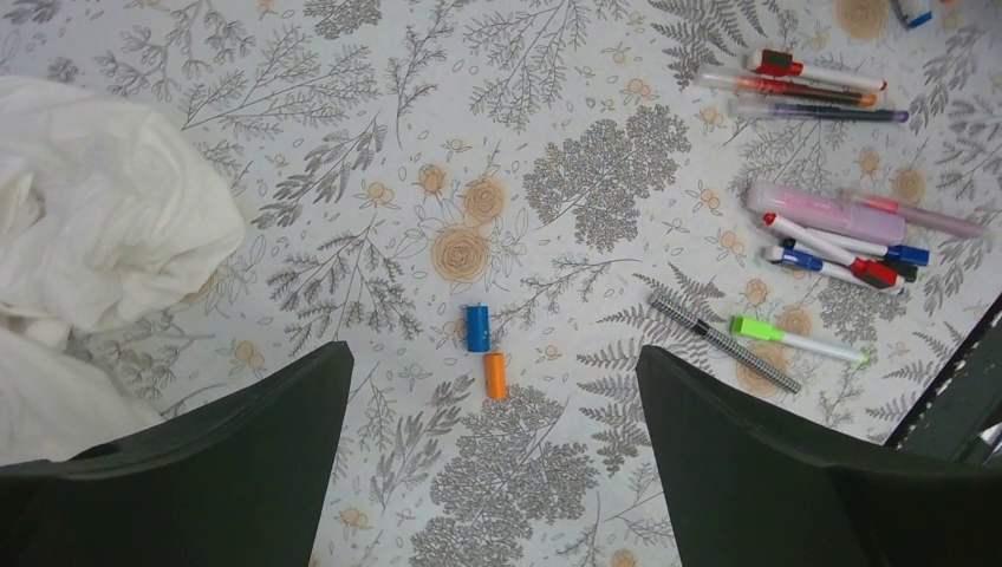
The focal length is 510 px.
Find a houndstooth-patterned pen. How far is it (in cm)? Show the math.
Location: (662, 304)
Edges: (653, 298), (798, 391)
Size in the image = √((798 - 653)² + (391 - 298)²) = 172 px
Physical size ≈ 13.0 cm
Distance from the camera = focal length · physical size / size in the image = 510 · 13.0 / 172 = 38.5 cm
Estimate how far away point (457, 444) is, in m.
0.35
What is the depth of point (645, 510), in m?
0.36
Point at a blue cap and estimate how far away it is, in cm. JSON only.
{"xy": [909, 254], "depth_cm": 37.7}
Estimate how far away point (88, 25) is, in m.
0.33
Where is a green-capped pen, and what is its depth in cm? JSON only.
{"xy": [746, 325], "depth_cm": 36.2}
